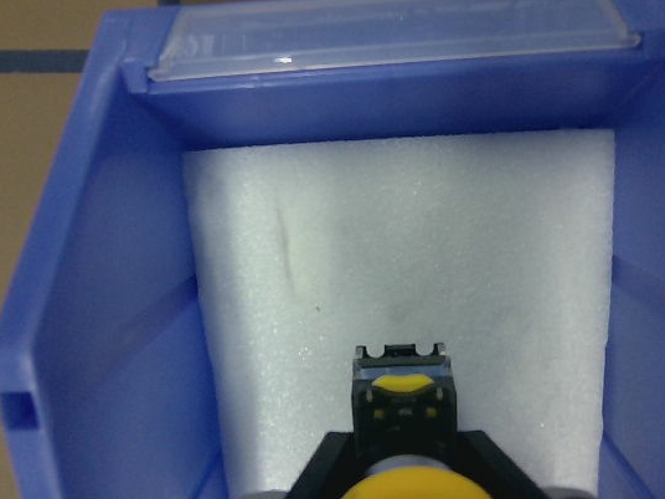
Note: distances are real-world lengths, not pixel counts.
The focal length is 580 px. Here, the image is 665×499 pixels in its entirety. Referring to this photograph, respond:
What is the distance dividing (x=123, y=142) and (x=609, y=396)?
0.209 m

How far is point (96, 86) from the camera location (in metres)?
0.186

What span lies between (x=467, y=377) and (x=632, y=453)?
68 millimetres

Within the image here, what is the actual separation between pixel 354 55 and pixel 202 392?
15.0cm

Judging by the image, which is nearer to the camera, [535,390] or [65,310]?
[65,310]

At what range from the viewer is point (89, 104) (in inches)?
7.17

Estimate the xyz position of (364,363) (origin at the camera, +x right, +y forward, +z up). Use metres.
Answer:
(0.009, 0.168, -0.033)

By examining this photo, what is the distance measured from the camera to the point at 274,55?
0.189 m

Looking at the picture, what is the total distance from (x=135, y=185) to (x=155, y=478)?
101 mm

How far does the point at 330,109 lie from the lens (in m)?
0.205

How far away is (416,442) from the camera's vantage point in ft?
0.481

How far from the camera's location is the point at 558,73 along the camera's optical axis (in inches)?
7.31

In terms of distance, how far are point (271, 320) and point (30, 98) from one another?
14.8 cm

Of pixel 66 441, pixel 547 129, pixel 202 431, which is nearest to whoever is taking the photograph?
pixel 66 441

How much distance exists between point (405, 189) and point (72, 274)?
0.410ft

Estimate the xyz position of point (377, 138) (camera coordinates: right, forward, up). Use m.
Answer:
(0.018, 0.227, 0.044)

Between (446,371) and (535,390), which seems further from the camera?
(535,390)

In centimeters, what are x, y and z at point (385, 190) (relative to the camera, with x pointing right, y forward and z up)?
(2.1, 22.9, 2.3)

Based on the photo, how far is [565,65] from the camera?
0.182 meters

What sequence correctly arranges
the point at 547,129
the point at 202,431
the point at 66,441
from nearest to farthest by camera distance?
the point at 66,441 → the point at 547,129 → the point at 202,431

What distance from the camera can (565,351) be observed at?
0.766ft

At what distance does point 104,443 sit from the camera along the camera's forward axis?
0.558ft
